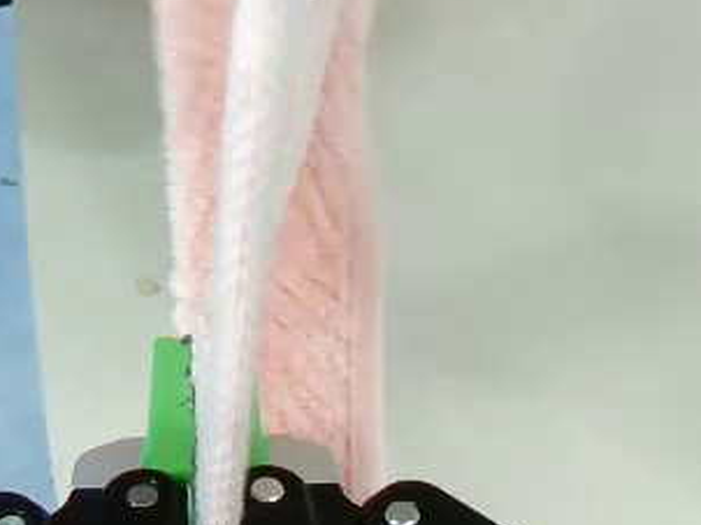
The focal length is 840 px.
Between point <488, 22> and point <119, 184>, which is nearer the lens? The closer one is point <488, 22>.
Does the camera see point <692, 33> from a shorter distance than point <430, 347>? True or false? true
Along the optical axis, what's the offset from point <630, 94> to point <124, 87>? About 2.9 inches.
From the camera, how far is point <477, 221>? 19.9 inches.
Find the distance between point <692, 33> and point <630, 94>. Around 2.0 inches.
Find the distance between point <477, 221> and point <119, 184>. Best guess: 9.5 inches.
